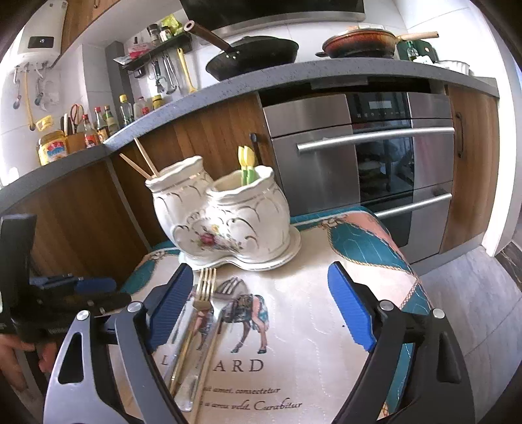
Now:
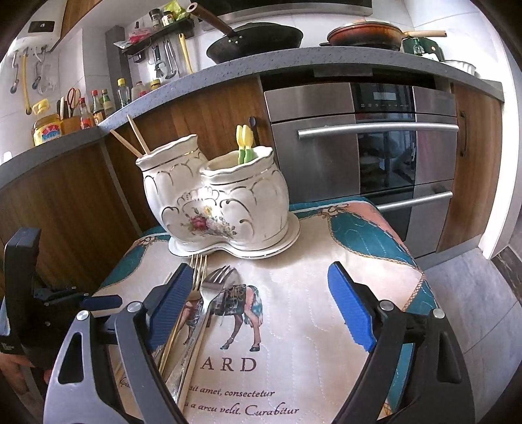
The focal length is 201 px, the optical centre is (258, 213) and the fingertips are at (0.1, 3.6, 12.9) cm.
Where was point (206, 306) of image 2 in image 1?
[217, 314]
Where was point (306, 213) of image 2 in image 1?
[307, 225]
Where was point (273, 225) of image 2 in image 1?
[275, 239]
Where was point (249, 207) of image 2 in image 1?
[253, 225]
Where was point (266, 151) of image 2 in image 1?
[267, 171]
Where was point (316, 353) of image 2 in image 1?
[317, 353]
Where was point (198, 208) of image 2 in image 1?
[206, 226]
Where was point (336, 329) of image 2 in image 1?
[336, 332]
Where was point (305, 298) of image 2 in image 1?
[307, 305]
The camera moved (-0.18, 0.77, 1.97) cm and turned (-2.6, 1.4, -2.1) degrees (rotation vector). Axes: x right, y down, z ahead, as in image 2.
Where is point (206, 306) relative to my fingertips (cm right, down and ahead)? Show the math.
Match in image 1: (217, 314)
Lens distortion: too large to triangulate
Depth by eye: about 18.6 cm
Right of the camera: about -5.3 cm
Down from the camera: about 9.5 cm
Offset = (right, down, depth) - fingertips = (-5.3, 9.5, 18.6) - (0.1, 3.6, 12.9) = (-5.4, 5.9, 5.7) cm
Is that point where the fingertips would close? no
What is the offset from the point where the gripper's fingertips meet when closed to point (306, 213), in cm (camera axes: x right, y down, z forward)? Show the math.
Match in image 1: (307, 225)
Lens distortion: small
With the camera's turn undone = (307, 225) rotated by (2.6, -1.4, 2.1) degrees = (301, 218)
Parallax in x = 301 - 306 = -5 px, too small to triangulate
Depth by eye: about 29.5 cm
Right of the camera = (x - centre x) * depth / focal length = (306 - 258) * 29.5 / 201 = 7.0 cm
Down from the camera = (y - centre y) * depth / focal length = (213 - 213) * 29.5 / 201 = 0.0 cm
Offset = (right, down, depth) - fingertips = (7.0, 0.0, 29.5) - (0.1, 3.6, 12.9) = (6.9, -3.6, 16.6) cm
Is that point where the fingertips would close? no
